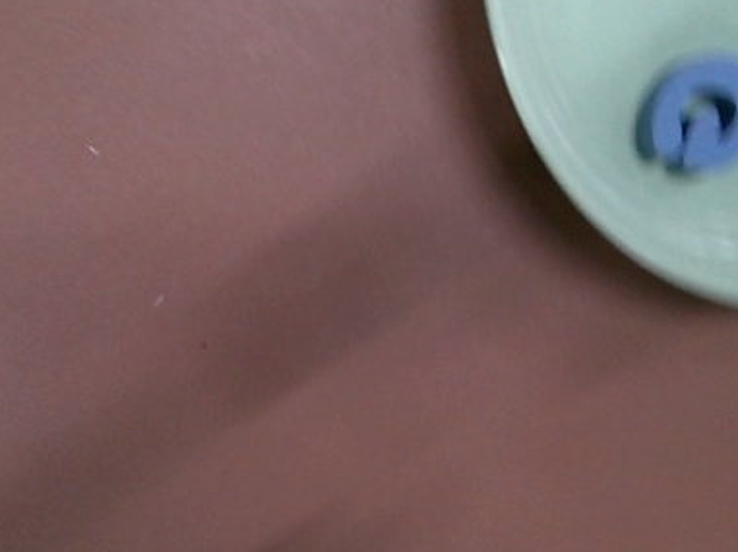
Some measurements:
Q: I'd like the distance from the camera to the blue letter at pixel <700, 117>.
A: 22.1 cm.
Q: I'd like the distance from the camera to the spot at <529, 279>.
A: 22.8 cm.
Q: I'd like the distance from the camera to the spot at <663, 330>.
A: 23.9 cm.
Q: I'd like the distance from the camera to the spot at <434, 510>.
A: 23.8 cm.
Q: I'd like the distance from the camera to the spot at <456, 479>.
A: 23.7 cm.
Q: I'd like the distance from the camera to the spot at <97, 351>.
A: 20.9 cm.
